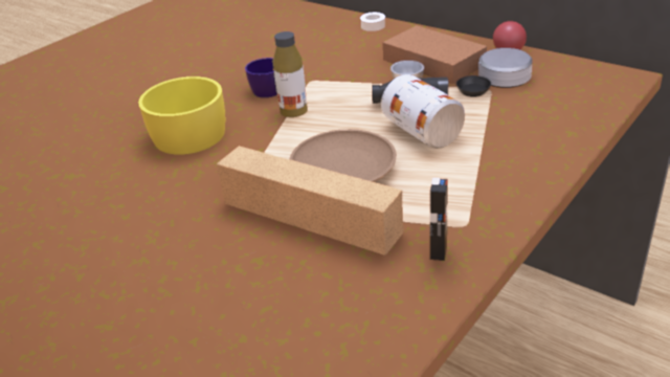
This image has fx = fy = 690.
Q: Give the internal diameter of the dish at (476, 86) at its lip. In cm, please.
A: 5.4
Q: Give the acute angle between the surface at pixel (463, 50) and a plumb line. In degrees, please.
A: 90
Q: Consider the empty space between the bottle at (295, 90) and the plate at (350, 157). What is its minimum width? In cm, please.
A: 9.6
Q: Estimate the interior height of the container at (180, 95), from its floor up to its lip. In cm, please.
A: 6.6
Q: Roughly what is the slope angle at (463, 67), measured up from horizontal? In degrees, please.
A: 89
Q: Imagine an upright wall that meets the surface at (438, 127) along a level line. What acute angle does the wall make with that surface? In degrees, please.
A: 0
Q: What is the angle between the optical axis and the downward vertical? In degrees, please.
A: 55
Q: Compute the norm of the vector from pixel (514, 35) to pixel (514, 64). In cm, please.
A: 9.7
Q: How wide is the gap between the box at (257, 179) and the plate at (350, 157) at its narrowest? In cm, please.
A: 1.8
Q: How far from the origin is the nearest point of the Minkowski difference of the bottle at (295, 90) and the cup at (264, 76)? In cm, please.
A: 3.9
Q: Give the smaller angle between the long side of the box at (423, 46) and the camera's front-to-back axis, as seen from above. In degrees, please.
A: 41
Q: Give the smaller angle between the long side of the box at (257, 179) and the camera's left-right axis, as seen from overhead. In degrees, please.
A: 31
